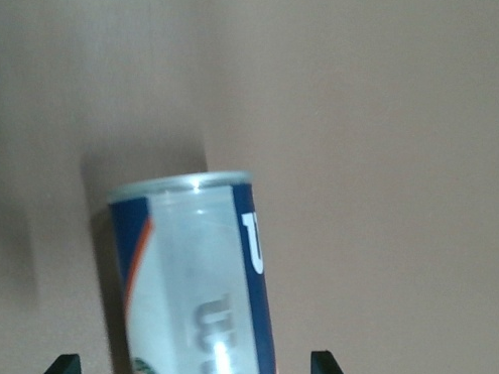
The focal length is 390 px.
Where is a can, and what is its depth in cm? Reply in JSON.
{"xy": [191, 258], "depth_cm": 17.3}
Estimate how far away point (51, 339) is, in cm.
21.1
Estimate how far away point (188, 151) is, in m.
0.245
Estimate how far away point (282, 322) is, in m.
0.268
